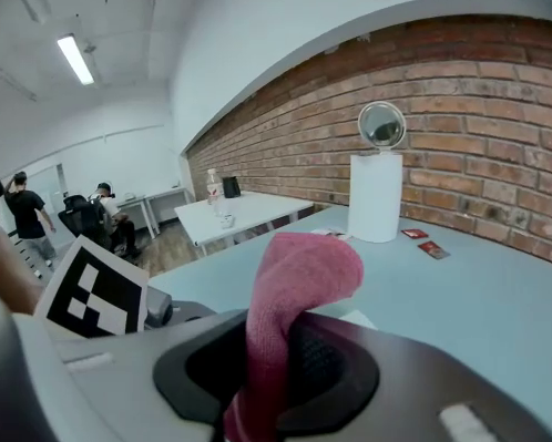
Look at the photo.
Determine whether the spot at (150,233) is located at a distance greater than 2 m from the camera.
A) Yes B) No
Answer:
A) Yes
